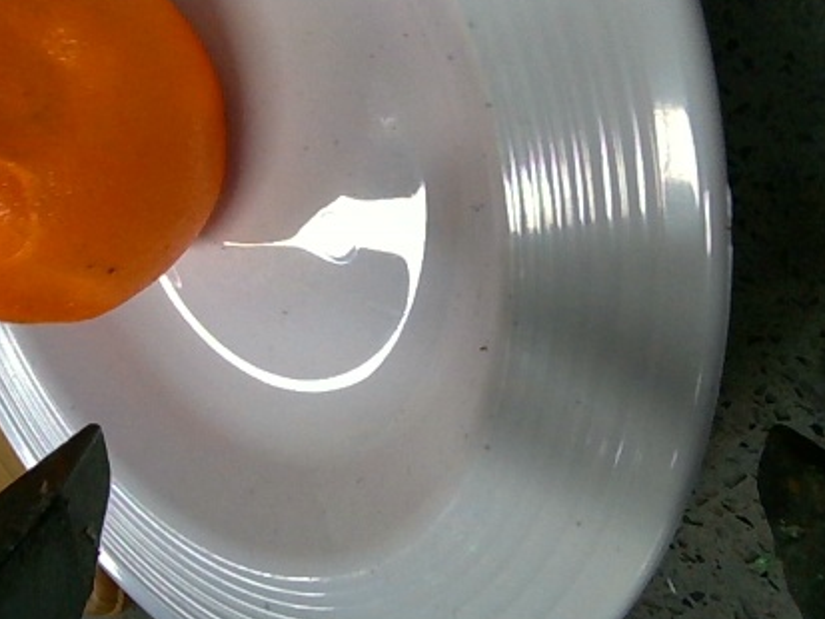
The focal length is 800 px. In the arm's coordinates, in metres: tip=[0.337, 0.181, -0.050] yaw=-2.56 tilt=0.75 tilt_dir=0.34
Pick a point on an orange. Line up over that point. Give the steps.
Orange: pixel (32, 134)
Where the gripper would land: (488, 397)
Gap right in the image ≈ -0.078 m
Gap up in the image ≈ 0.029 m
Image right, in the arm's axes = (cos(yaw), sin(yaw)) = (cos(-2.56), sin(-2.56)) = (-0.836, -0.549)
Image up, in the arm's axes = (-sin(yaw), cos(yaw)) = (0.549, -0.836)
Move = gap right × image right + gap up × image up = -0.078 × (-0.836, -0.549) + 0.029 × (0.549, -0.836) = (0.081, 0.019) m
Target = tip + move = (0.337, 0.181) + (0.081, 0.019) = (0.418, 0.200) m
Length of the move = √(0.081² + 0.019²) = 0.083 m
Lined up already (within 0.02 m)? 0.083 ≥ 0.02, so no
